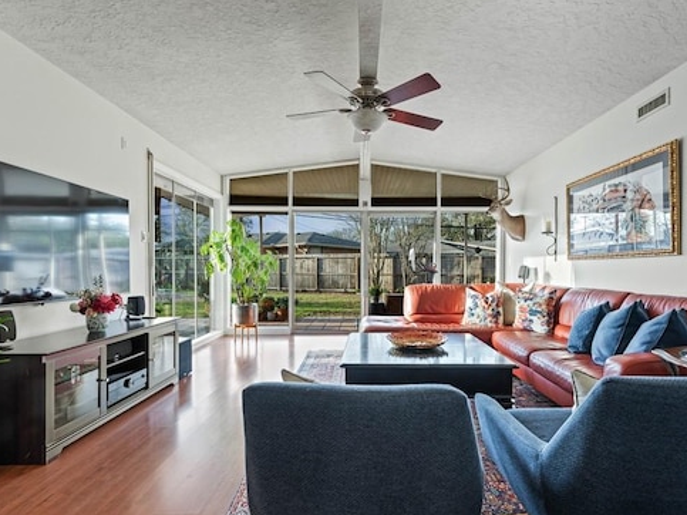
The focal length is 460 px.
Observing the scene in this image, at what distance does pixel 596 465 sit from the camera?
1169 mm

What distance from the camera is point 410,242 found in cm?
762

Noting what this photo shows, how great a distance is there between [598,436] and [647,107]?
355 centimetres

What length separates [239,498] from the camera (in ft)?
7.25

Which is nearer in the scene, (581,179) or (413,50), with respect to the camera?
(413,50)

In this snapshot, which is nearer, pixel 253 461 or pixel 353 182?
pixel 253 461

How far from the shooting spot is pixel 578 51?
3.35m

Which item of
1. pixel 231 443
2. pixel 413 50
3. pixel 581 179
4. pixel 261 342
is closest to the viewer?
pixel 231 443

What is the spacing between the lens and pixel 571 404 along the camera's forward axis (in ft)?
9.97

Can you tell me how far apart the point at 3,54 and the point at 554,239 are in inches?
213

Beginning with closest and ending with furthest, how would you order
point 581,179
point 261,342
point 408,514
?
point 408,514, point 581,179, point 261,342

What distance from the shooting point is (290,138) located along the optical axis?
6071 millimetres

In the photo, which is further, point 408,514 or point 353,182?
point 353,182

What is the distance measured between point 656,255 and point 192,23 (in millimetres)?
3823

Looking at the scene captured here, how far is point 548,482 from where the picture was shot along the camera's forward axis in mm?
1304

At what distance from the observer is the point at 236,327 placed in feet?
22.6

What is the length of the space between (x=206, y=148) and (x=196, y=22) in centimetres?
296

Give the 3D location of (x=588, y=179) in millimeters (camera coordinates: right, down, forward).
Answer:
(2512, -792, 4630)

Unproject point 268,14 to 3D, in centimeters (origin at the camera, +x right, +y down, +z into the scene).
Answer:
(-49, -160, 315)

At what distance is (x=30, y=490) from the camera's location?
2.34 m

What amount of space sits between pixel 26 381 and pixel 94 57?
7.52 ft

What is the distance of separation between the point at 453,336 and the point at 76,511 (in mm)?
3045

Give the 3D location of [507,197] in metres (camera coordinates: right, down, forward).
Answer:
(2.29, -0.84, 6.36)
